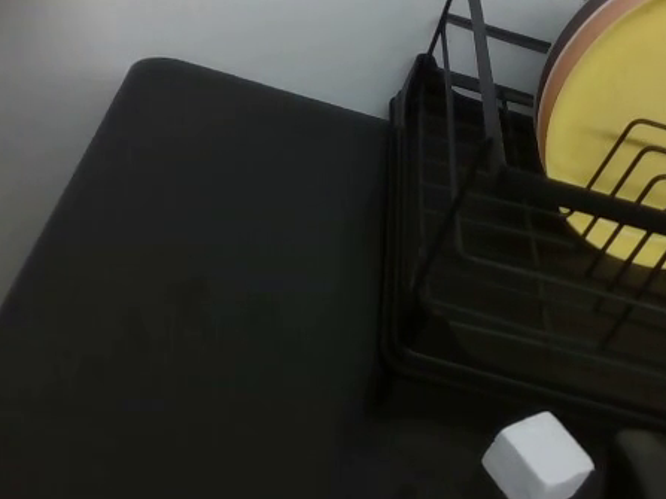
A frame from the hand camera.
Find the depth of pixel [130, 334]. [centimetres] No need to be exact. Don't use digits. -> forty-six centimetres
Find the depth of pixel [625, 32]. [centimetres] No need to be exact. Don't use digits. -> fifty-six centimetres
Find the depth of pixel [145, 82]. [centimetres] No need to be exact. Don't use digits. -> sixty-six centimetres
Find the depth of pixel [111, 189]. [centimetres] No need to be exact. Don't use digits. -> fifty-five centimetres
